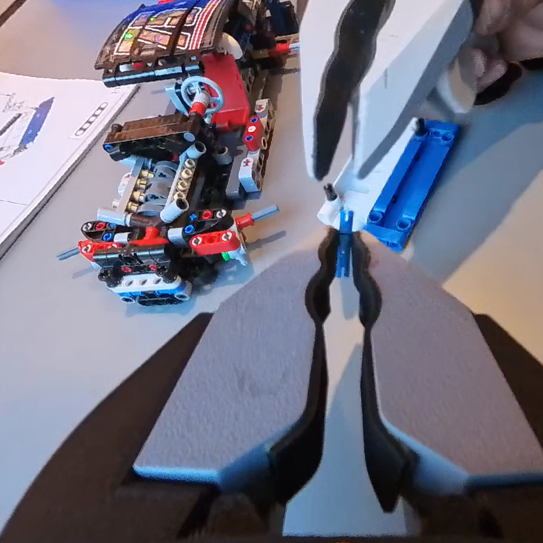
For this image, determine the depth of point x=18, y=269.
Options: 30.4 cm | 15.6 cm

30.4 cm

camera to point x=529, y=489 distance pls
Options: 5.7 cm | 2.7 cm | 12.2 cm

5.7 cm

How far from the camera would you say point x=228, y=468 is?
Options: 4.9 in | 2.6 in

2.6 in

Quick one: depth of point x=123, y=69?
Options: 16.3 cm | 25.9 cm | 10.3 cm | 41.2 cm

25.9 cm

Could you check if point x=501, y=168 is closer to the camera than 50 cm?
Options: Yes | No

Yes

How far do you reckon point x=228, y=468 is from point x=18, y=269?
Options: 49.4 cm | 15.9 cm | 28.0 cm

28.0 cm

